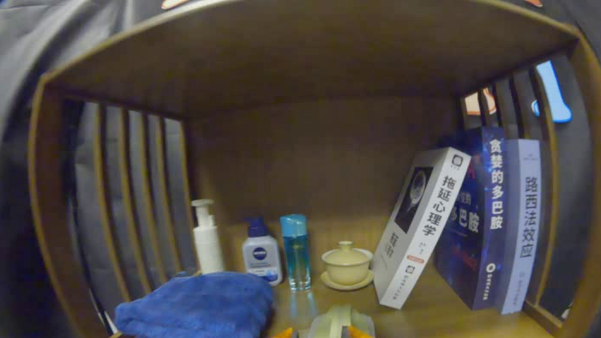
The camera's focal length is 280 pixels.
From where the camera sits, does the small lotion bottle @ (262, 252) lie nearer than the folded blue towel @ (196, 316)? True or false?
False.

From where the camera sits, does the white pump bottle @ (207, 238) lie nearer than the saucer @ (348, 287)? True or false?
False.

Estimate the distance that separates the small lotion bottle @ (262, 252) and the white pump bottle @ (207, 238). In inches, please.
The distance is about 3.8 inches.

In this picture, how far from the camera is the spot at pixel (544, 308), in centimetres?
Roughly 20.0 centimetres from the viewpoint.

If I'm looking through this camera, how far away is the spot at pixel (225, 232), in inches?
It's 20.4 inches away.

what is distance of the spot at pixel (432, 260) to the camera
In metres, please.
Roughly 0.452 metres from the viewpoint.

